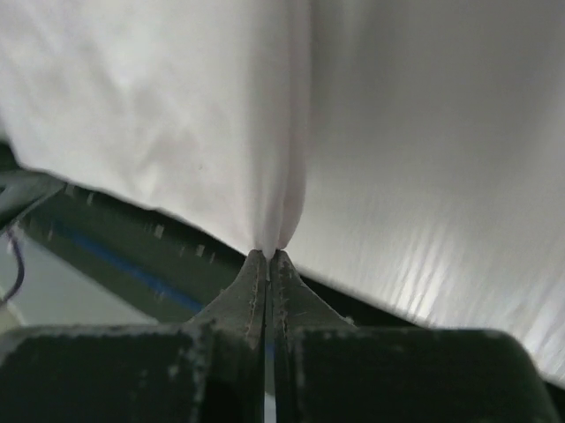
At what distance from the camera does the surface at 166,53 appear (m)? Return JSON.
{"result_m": 0.152}

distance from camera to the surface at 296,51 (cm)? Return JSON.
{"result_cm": 12.3}

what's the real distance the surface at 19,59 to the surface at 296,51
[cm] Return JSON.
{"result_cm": 18.7}

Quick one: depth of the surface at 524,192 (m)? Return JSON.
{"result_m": 0.111}

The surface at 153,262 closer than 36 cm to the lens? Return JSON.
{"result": true}

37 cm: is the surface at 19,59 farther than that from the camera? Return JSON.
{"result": false}

